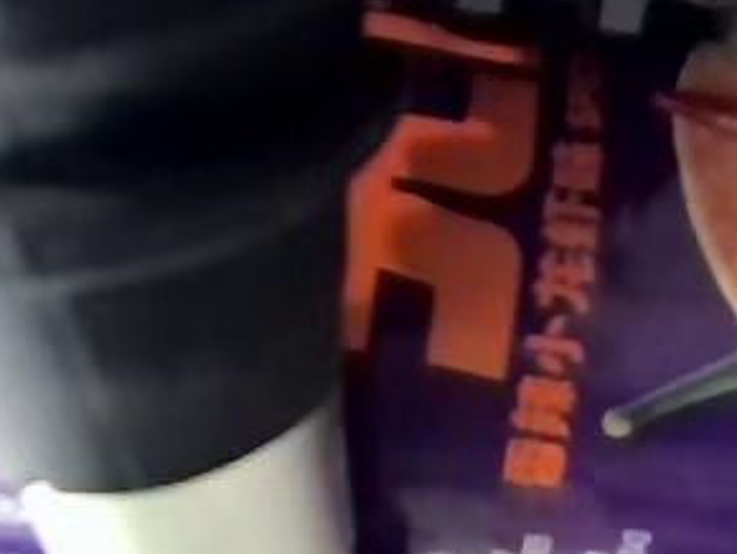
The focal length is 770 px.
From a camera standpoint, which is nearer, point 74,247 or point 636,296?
point 74,247

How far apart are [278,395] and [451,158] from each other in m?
0.03

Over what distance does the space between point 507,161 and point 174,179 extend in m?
0.04

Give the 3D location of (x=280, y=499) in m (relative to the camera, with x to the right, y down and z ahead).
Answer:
(-0.007, 0.019, 0.067)

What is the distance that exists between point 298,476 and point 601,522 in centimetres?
3.3

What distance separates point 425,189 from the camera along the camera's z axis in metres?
0.08

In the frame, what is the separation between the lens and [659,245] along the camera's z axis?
0.263ft

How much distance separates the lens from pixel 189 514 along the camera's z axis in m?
0.06

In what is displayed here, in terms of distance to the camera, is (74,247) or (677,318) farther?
(677,318)

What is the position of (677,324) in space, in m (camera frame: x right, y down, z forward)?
(0.032, 0.005, 0.079)

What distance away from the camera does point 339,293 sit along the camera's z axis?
0.07m

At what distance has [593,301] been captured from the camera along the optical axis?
0.260ft

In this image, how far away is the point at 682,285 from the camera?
0.260 feet

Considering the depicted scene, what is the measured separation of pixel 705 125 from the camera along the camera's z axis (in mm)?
83

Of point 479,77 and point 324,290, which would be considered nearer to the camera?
point 324,290

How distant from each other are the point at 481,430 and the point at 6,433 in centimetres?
4.3

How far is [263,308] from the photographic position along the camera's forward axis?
0.06 meters

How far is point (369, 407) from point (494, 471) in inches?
0.57

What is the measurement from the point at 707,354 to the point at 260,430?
0.152ft

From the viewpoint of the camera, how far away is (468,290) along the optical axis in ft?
0.26

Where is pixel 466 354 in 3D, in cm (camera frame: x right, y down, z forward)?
(1.0, 0.8, 7.9)
